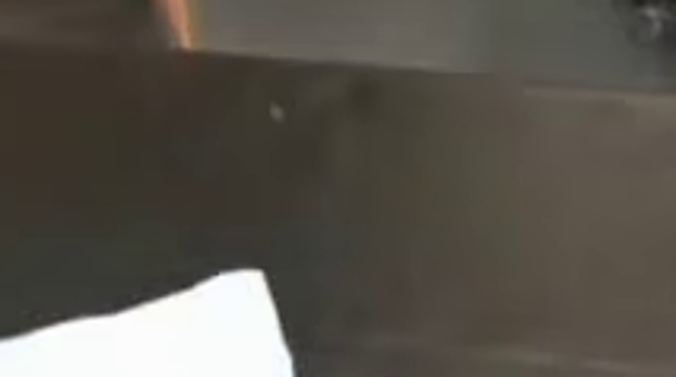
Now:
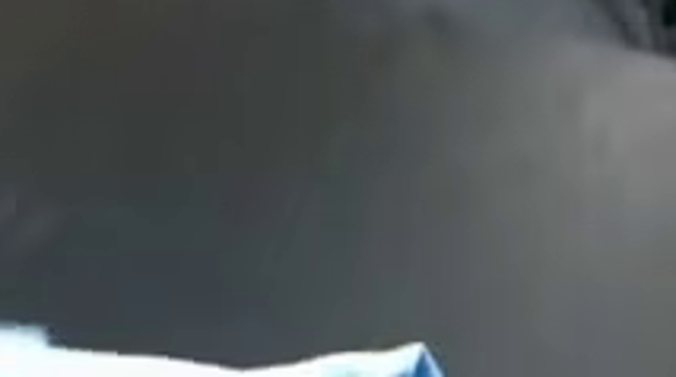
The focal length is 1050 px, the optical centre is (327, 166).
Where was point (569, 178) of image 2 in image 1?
[572, 328]
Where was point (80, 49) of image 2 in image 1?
out of view
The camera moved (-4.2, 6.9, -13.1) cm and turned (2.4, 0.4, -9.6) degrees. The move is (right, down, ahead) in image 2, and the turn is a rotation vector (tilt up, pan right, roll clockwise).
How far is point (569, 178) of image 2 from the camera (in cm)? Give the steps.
In image 1: (572, 328)
Lens distortion: small
Without the rotation = (572, 328) rotated by (-2.4, -0.4, 9.6) degrees = (532, 411)
Disparity in y = 411 - 178 = 233 px
Pixels from centre = 411 - 166 = 245 px
Depth = (focal length * move down - pixels from centre * move ahead) / disparity = (1050 * 6.9 - 245 * (-13.1)) / 233 = (7245 - (-3209.5)) / 233 = 10454.5 / 233 = 44.9 cm
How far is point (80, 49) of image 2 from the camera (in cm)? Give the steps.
In image 1: out of view, so can't triangulate
Depth: about 49.1 cm
